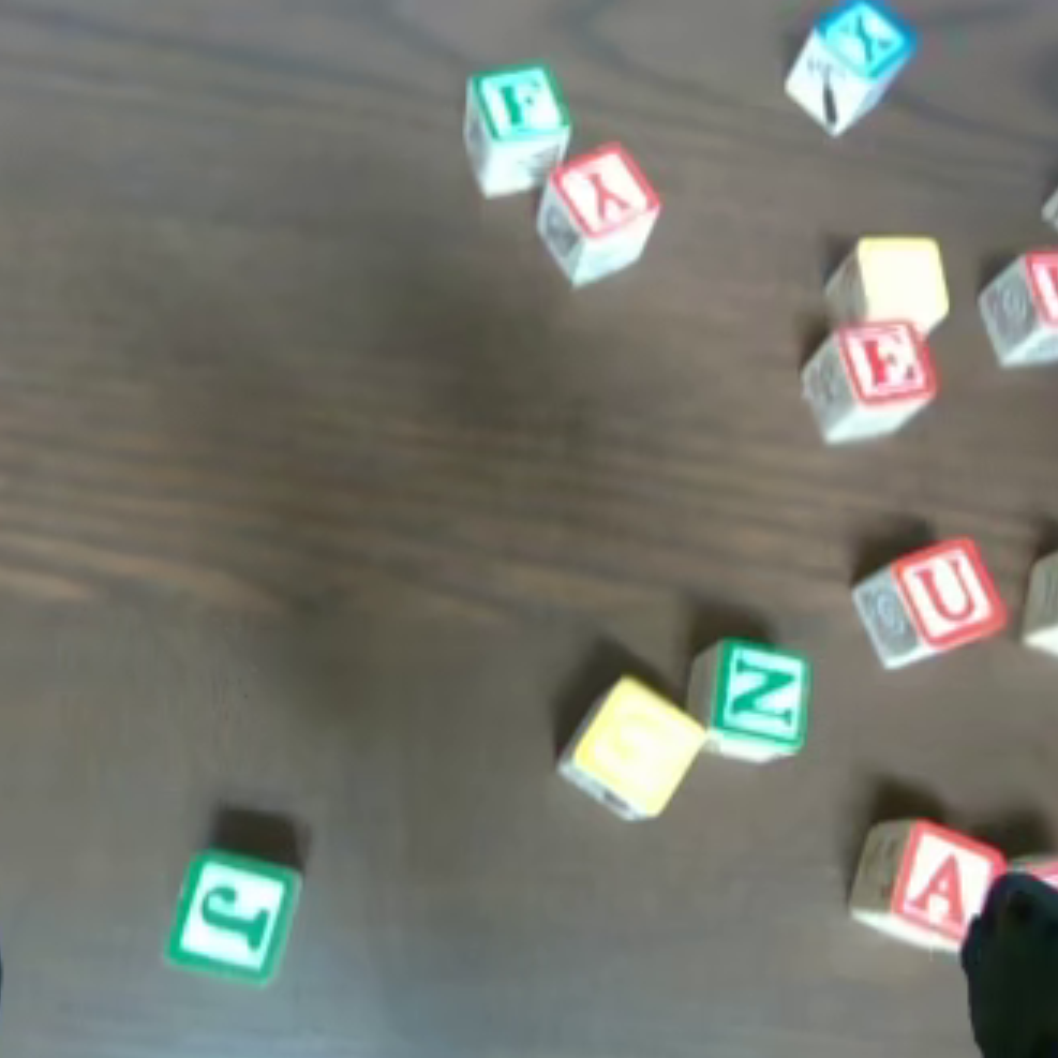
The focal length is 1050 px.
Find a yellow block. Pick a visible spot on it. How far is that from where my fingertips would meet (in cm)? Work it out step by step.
Where the fingertips would meet: at (463, 939), depth ≈ 9.5 cm
Yellow block: at (641, 738), depth ≈ 30.9 cm
Forward = object depth - fingertip depth = 30.9 - 9.5 = 21.4 cm
Right of the fingertips ≈ 5.0 cm
Down from the fingertips ≈ 1.6 cm
Distance = √(forward² + right² + down²) = √(21.4² + 5.0² + 1.6²) = 22.0 cm
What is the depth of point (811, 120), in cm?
41.7
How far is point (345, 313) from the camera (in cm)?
37.3
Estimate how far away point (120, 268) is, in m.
0.370
